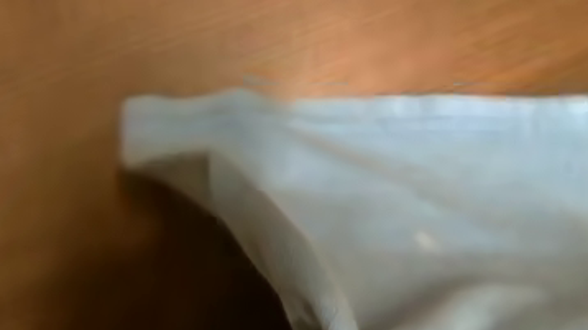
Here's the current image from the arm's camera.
Question: From where this photo was taken, how far away is the spot at <372, 27>?
Answer: approximately 21.5 cm

Question: Find the pale cloth. Give the pixel, then the depth in centimeters. Don't guess: give "none" if it isn't shown.
Answer: <432, 210>, 21.5 cm

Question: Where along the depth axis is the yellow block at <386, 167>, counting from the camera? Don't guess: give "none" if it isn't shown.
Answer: none

